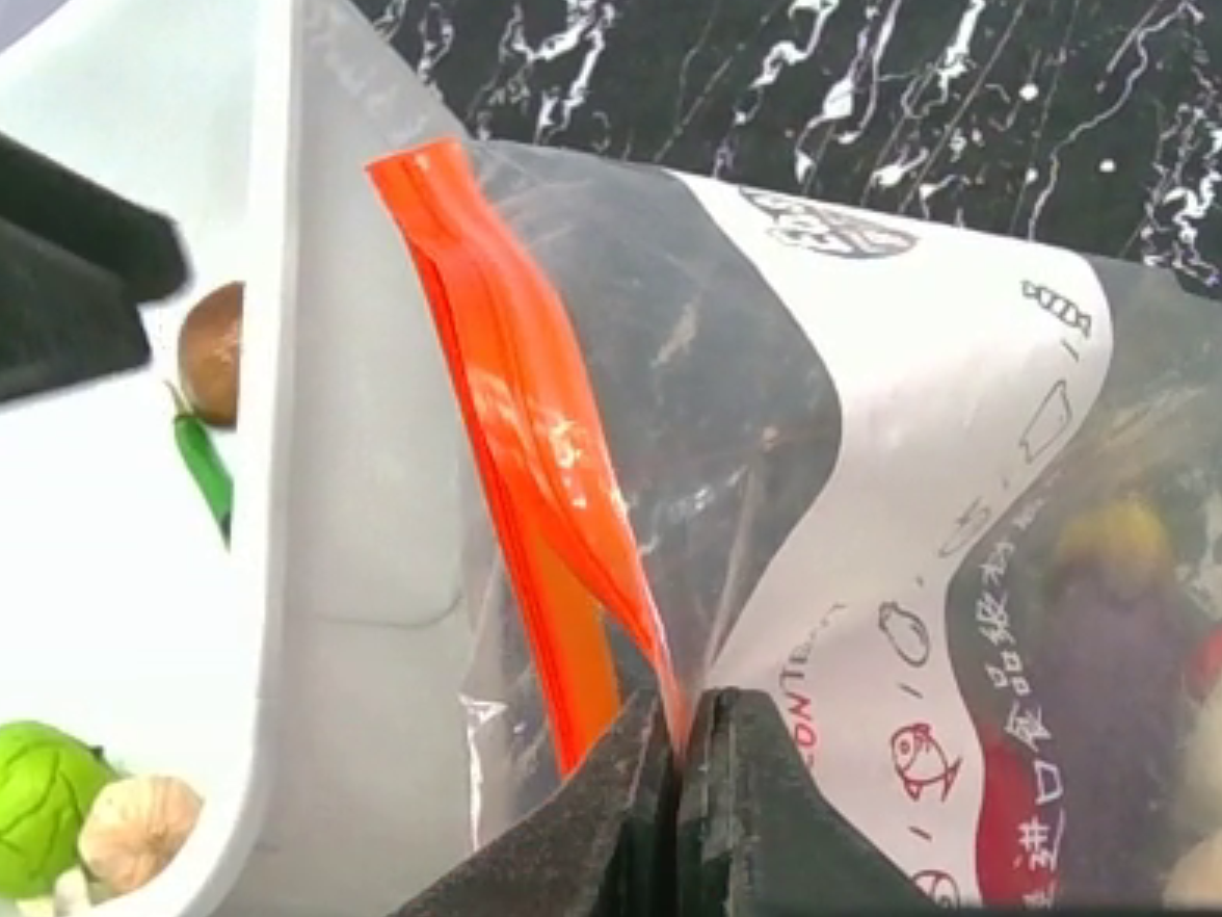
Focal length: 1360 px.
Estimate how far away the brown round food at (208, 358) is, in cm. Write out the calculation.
Physical size ≈ 6.1 cm
Edges: (206, 422), (212, 291)
Size in the image = √((212 - 206)² + (422 - 291)²) = 131 px
Depth = focal length × physical size / size in the image = 1360 × 6.1 / 131 = 63.3 cm
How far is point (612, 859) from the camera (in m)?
0.095
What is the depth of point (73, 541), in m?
0.655
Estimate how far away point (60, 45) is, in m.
0.565
